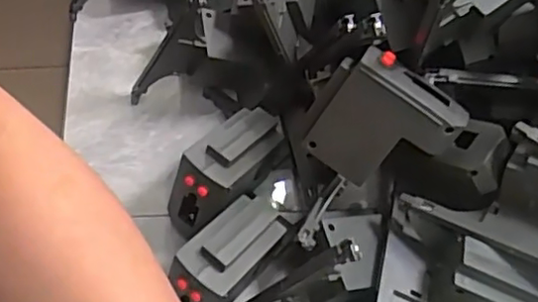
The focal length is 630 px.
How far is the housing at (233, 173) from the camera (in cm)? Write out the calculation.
Edges: (167, 209), (280, 124)
Real size: about 10.5 cm
Size in the image = sqrt((280 - 167)^2 + (209 - 124)^2) = 141 px
Depth = focal length * real size / size in the image = 630 * 10.5 / 141 = 46.9 cm
